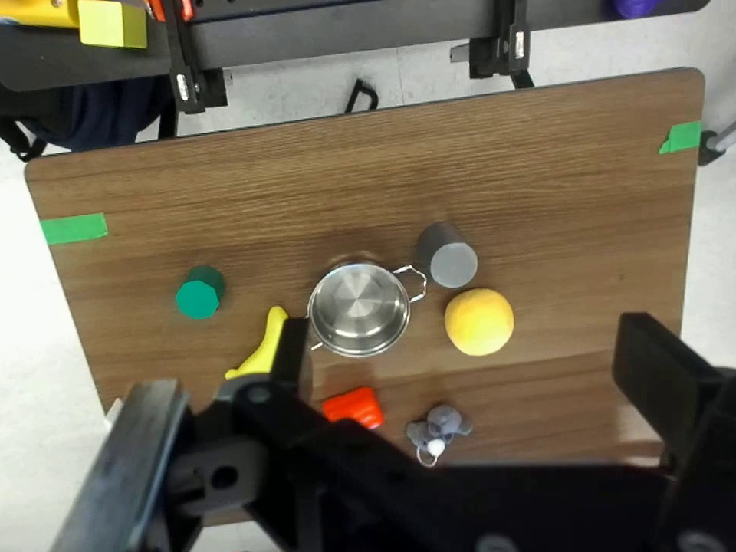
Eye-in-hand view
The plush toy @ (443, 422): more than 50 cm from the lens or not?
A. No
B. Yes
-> B
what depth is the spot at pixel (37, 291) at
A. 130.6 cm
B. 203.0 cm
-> A
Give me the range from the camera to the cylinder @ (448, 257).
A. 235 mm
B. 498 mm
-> B
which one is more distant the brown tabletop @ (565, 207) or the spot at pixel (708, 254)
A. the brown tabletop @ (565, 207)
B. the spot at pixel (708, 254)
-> B
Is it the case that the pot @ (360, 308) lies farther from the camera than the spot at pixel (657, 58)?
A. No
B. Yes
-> A
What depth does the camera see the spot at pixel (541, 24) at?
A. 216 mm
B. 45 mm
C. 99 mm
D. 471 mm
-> D
